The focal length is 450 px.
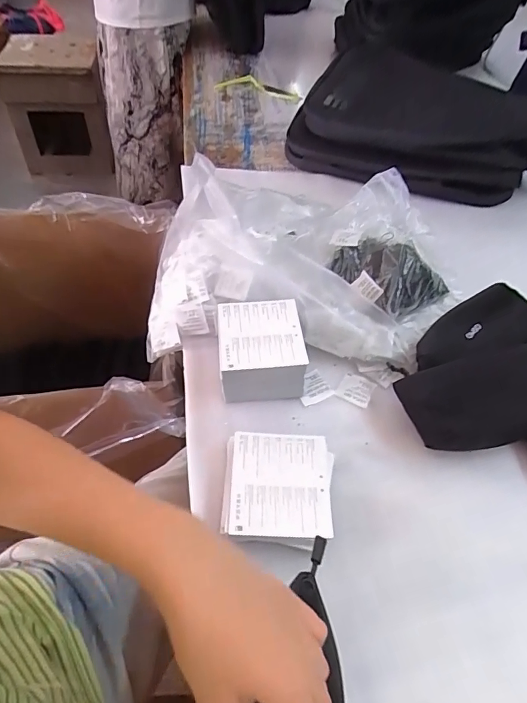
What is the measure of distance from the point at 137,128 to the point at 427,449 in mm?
1272

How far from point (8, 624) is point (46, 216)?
857 mm

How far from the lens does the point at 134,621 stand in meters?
0.427

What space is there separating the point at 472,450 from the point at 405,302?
185 millimetres

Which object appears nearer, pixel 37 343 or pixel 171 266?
pixel 171 266

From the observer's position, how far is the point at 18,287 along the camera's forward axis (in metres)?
1.092

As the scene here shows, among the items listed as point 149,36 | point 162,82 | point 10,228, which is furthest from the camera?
point 162,82

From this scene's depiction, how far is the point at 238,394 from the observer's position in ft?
1.619

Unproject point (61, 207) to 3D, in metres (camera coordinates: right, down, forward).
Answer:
(-0.452, -0.322, 1.006)

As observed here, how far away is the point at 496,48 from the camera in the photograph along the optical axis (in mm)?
1294

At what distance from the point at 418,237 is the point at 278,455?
0.413 meters

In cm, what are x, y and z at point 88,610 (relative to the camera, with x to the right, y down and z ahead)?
(-15.5, 22.9, 39.9)

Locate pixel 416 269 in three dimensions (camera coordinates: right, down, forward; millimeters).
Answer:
(191, -103, 563)

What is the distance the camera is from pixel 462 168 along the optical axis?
2.557 feet

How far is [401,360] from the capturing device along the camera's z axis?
0.539m

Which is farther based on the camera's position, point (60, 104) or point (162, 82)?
point (60, 104)

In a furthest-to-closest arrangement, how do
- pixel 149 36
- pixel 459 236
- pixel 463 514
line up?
1. pixel 149 36
2. pixel 459 236
3. pixel 463 514

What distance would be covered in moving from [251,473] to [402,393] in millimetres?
186

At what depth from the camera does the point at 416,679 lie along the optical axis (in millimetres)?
352

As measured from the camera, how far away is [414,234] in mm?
663

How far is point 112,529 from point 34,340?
3.465 feet

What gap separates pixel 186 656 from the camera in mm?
237

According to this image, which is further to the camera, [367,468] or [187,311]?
[187,311]
